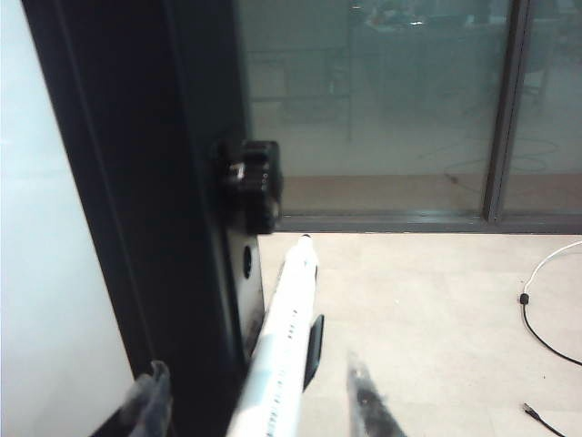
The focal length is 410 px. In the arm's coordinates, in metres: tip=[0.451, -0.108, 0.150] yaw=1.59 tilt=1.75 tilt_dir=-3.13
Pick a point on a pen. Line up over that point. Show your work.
Pen: pixel (284, 336)
Where the gripper would land: (258, 388)
Error right in the picture ~ 0.005 m
Error up in the picture ~ 0.019 m
Picture right, in the arm's axes = (cos(yaw), sin(yaw)) = (cos(1.59), sin(1.59)) = (-0.019, 1.000)
Picture up, in the arm's axes = (-sin(yaw), cos(yaw)) = (-1.000, -0.019)
Move = error right * picture right + error up * picture up = 0.005 * (-0.019, 1.000) + 0.019 * (-1.000, -0.019) = (-0.019, 0.005) m
Goal = tip + move = (0.451, -0.108) + (-0.019, 0.005) = (0.432, -0.103) m
Distance to move = sqrt((-0.019)**2 + 0.005**2) = 0.01965 m
Lined up to begin with (within 0.02 m)? 0.01965 < 0.02, so yes
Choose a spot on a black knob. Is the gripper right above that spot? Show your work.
Black knob: pixel (249, 177)
Where the gripper would land: (258, 388)
Error right in the picture ~ 0.000 m
Error up in the picture ~ 0.010 m
Picture right, in the arm's axes = (cos(yaw), sin(yaw)) = (cos(1.59), sin(1.59)) = (-0.019, 1.000)
Picture up, in the arm's axes = (-sin(yaw), cos(yaw)) = (-1.000, -0.019)
Move = error right * picture right + error up * picture up = 0.000 * (-0.019, 1.000) + 0.010 * (-1.000, -0.019) = (-0.010, 0.000) m
Goal = tip + move = (0.451, -0.108) + (-0.010, 0.000) = (0.441, -0.108) m
Distance to move = sqrt((-0.010)**2 + 0.000**2) = 0.010 m
Lined up (within 0.02 m)? 0.010 < 0.02, so yes
